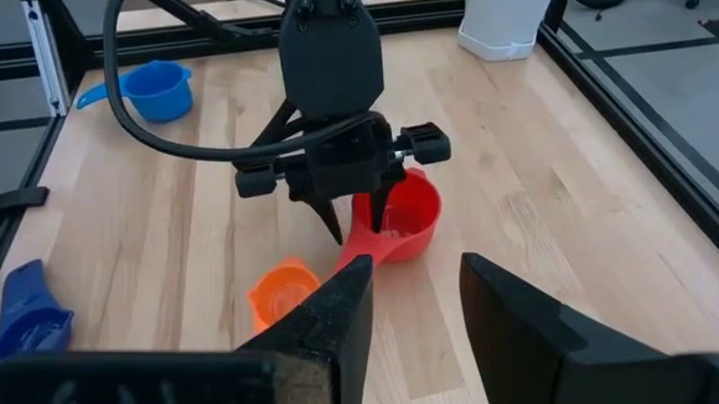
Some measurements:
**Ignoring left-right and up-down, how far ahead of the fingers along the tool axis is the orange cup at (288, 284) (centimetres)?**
Looks like 21.8 cm.

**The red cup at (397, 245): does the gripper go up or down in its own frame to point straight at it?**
To aim directly at the red cup at (397, 245), the end effector must shift, in its own frame, down.

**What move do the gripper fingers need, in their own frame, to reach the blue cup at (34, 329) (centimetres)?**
About 31.1 cm left, 17.1 cm down and 18.9 cm forward.

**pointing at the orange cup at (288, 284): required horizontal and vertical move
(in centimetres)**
About 9.1 cm left and 14.3 cm down.

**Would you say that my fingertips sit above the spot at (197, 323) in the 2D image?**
Yes.

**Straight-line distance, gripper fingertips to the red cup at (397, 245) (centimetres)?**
I estimate 23.9 cm.

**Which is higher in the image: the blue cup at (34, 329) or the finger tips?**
The finger tips are higher in the image.

